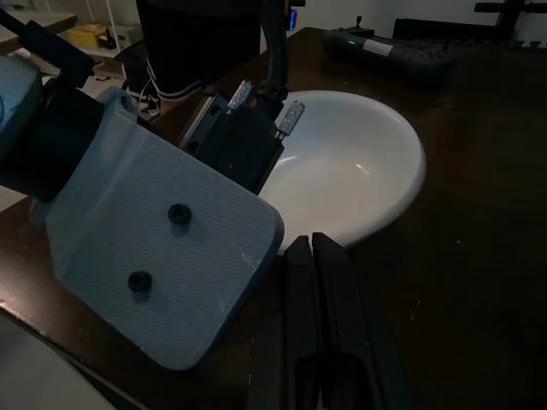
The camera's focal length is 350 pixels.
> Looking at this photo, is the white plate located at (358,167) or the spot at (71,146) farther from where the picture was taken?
the white plate located at (358,167)
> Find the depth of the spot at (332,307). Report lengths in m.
~0.08 metres
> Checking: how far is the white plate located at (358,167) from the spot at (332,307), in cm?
~22 centimetres
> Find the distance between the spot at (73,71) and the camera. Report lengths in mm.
~119 millimetres
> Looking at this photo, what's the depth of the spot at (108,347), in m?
~0.20 metres
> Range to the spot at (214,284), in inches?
~3 inches
